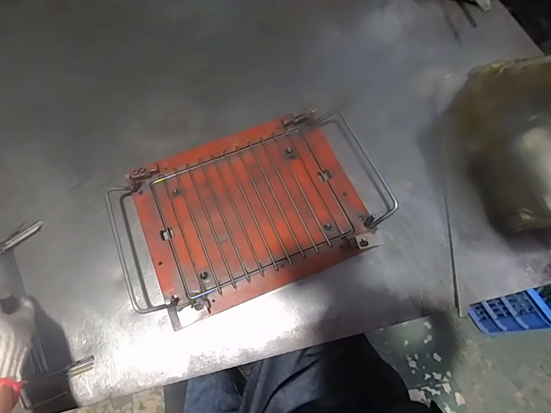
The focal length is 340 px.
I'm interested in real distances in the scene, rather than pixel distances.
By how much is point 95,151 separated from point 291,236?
0.33 metres

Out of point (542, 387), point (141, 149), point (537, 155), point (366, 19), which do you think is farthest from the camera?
point (542, 387)

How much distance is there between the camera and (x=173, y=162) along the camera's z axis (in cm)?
50.1

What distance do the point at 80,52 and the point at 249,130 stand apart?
15.24 inches

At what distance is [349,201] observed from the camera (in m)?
0.50

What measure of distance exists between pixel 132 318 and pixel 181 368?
92mm

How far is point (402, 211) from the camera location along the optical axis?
507mm

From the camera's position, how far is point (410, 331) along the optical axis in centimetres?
108.9

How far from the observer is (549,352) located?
1083 millimetres

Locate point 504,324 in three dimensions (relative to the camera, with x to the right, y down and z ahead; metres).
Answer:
(0.638, 0.333, 1.003)

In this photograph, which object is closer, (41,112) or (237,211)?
(237,211)

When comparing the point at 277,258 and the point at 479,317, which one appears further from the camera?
the point at 479,317

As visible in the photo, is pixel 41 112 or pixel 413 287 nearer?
pixel 413 287

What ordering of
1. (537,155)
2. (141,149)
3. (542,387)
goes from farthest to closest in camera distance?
(542,387), (141,149), (537,155)

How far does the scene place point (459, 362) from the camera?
41.84 inches

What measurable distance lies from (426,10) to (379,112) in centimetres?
29.9

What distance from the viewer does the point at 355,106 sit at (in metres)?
0.57

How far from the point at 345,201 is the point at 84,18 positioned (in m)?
0.62

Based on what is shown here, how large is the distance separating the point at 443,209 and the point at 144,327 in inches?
17.50

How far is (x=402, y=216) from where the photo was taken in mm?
504

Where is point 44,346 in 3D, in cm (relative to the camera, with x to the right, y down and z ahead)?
(-29.6, 17.9, 40.8)

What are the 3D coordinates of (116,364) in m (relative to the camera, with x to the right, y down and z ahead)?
(-0.201, 0.199, 0.410)

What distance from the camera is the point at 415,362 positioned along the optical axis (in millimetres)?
1057
